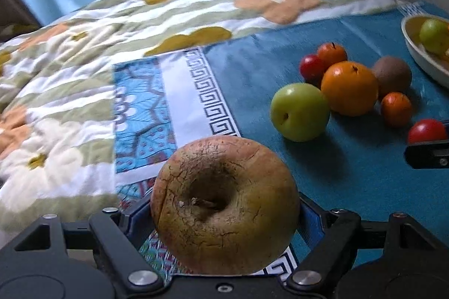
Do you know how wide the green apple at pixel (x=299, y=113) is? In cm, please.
around 5.4 centimeters

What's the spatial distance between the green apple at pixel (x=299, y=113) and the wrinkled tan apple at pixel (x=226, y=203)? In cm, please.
around 14.2 centimeters

